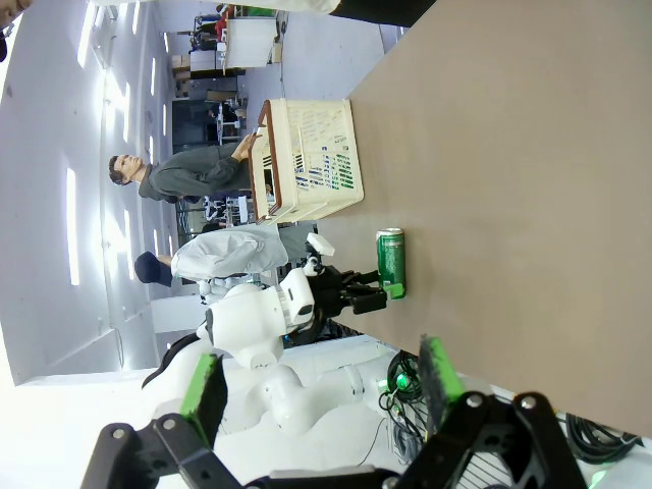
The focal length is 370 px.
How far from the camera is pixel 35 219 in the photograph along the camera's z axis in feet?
6.943

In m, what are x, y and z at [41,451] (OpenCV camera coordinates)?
(-1.657, 1.157, 1.440)

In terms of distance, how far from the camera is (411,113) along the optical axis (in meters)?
0.602

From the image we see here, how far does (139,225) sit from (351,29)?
4064mm

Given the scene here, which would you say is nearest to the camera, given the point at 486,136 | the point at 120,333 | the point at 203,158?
the point at 486,136

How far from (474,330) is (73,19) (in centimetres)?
416.9

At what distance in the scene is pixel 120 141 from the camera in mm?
4198

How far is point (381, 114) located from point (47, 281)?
275.2cm

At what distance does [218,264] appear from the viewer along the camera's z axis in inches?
73.08

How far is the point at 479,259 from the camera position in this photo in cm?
49.1

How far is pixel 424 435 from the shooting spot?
884 millimetres

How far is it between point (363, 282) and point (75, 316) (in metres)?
3.019

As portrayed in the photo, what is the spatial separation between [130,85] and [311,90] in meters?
2.964

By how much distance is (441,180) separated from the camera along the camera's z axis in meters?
0.552

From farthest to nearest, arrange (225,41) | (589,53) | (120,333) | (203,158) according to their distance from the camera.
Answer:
1. (225,41)
2. (120,333)
3. (203,158)
4. (589,53)

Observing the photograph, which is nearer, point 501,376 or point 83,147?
point 501,376

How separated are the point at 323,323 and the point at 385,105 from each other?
433mm

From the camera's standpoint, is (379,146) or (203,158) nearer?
(379,146)

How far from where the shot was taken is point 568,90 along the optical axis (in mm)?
300

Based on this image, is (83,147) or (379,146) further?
(83,147)

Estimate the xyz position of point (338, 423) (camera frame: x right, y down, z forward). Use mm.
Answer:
(56, 798, 1603)

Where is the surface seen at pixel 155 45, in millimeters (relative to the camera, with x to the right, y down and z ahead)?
(-2797, -3382, 4918)

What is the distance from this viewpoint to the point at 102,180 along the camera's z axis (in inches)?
143.83
